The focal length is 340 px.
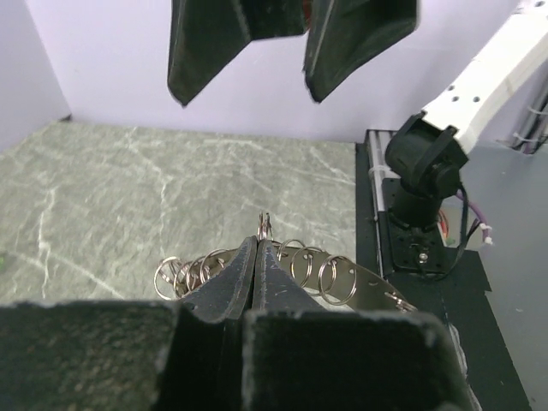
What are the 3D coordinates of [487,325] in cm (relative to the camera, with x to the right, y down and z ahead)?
(23.2, 12.8, 35.8)

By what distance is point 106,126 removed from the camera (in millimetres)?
756

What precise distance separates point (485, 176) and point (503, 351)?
0.344 metres

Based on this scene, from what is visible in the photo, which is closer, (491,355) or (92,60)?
(491,355)

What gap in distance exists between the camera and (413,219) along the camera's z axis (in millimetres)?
457

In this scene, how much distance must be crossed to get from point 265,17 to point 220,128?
59.3cm

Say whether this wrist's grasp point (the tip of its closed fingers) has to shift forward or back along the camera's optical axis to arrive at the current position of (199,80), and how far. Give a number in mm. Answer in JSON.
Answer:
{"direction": "forward", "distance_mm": 28}

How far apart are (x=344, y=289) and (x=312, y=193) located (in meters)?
0.400

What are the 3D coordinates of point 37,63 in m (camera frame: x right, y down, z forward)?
(-0.509, -0.311, 0.716)

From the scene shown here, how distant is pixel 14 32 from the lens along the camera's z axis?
659 mm

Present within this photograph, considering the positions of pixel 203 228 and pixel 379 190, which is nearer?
pixel 203 228

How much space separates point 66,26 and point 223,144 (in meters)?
0.409

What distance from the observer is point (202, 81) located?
0.588 feet

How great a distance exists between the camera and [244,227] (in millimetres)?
492

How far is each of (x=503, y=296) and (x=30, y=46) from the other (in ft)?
3.101

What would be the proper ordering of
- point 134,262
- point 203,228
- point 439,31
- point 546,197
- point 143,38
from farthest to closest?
point 143,38 > point 439,31 > point 546,197 > point 203,228 > point 134,262

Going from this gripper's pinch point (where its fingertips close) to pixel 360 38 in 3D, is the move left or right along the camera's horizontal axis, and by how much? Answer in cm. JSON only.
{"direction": "right", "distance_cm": 4.3}

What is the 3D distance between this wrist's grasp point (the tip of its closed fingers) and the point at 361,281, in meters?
0.053

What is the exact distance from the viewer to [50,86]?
758 mm

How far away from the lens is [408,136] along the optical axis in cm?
40.6

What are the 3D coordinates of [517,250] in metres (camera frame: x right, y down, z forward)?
(0.328, 0.057, 0.445)

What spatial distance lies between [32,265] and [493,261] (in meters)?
0.605

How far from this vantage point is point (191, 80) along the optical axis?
0.568 feet

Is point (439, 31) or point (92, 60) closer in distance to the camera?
point (439, 31)

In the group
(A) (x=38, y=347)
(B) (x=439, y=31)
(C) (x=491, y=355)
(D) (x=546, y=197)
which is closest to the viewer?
(A) (x=38, y=347)

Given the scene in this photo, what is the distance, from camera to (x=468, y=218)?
49.0cm

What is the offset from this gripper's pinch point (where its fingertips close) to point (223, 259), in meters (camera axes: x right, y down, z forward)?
(-0.018, 0.007, 0.013)
